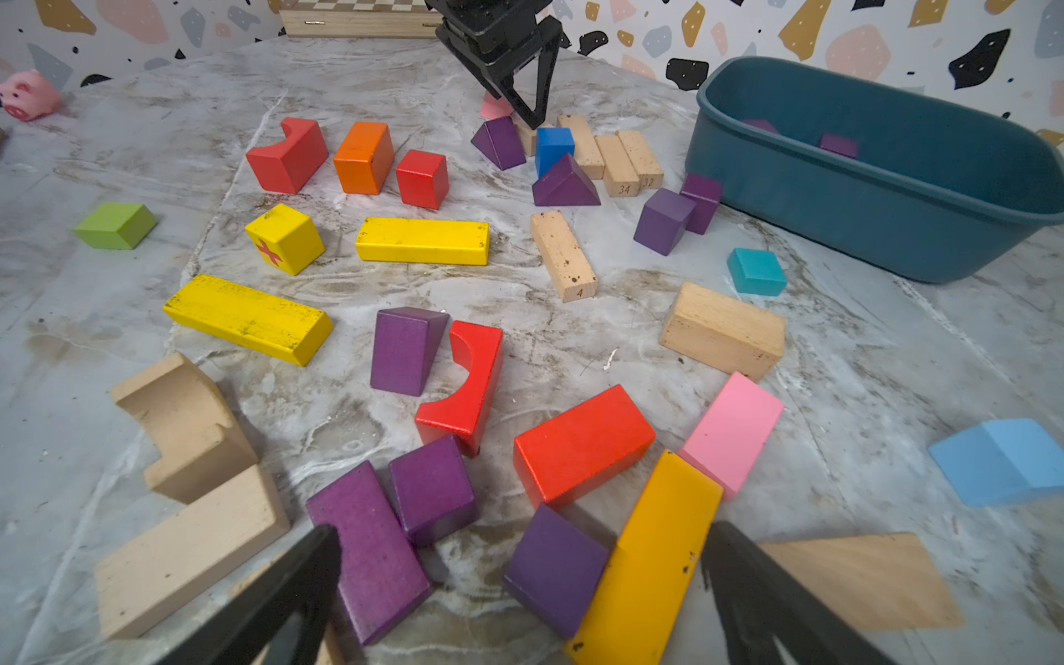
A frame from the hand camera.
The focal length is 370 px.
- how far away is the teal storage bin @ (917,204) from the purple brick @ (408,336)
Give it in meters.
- about 0.333 m
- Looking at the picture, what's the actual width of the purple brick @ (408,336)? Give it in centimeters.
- about 3.3 cm
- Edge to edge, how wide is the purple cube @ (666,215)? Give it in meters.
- about 0.032 m
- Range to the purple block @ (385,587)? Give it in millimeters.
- about 141 mm
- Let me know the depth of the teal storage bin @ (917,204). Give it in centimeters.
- about 24.4 cm
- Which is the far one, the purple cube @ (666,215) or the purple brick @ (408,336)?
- the purple cube
